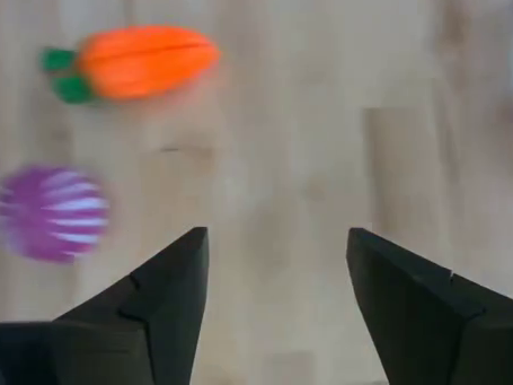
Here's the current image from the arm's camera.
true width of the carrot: 37mm
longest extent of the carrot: 94mm
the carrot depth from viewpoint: 195mm
